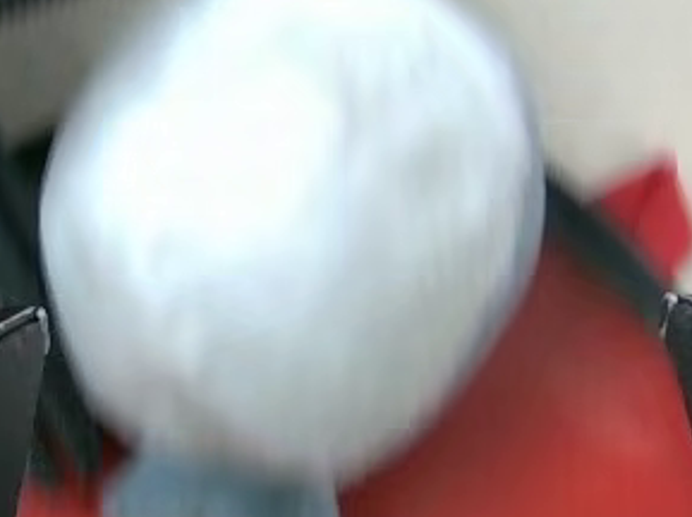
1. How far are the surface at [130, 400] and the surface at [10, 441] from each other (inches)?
2 in
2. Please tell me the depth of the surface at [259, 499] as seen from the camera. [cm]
15 cm
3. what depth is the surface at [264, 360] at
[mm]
127 mm
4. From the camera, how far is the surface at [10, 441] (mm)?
89 mm
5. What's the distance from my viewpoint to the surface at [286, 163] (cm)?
12 cm
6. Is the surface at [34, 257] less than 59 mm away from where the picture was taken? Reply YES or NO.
NO
